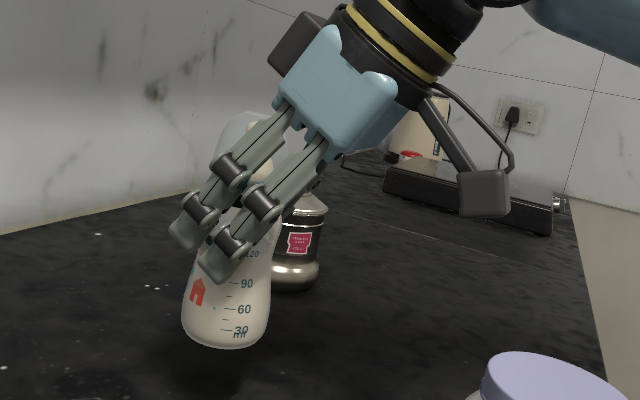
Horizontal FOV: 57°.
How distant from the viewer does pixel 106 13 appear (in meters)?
0.681

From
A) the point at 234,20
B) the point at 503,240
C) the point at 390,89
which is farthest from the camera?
the point at 503,240

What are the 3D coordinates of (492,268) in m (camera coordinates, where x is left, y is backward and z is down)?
(-0.253, -0.859, 0.100)

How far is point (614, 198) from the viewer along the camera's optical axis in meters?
1.740

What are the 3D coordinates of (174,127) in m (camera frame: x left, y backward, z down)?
(0.215, -0.867, -0.107)

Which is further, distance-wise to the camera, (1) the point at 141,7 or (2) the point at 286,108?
(1) the point at 141,7

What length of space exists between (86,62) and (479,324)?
0.532m

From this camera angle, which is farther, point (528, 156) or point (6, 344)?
point (528, 156)

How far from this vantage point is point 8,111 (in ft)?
1.944

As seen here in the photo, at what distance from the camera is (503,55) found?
1794mm

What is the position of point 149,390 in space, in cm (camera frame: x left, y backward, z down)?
(11.8, -40.5, 13.2)

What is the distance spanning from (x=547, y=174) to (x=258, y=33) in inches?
44.72

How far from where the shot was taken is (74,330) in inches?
18.21

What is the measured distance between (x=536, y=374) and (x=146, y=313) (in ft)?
1.098

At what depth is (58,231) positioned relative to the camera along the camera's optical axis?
2.173 ft

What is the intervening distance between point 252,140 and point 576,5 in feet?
0.573

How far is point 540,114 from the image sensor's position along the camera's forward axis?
1.773m

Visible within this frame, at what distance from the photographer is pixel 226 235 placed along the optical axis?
31.9 centimetres

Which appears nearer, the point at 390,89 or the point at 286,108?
the point at 390,89

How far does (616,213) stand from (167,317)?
160.5 centimetres

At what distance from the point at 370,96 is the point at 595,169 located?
166.3 cm

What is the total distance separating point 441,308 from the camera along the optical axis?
2.177 ft

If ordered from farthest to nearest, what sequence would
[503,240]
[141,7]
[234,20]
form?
[503,240]
[234,20]
[141,7]
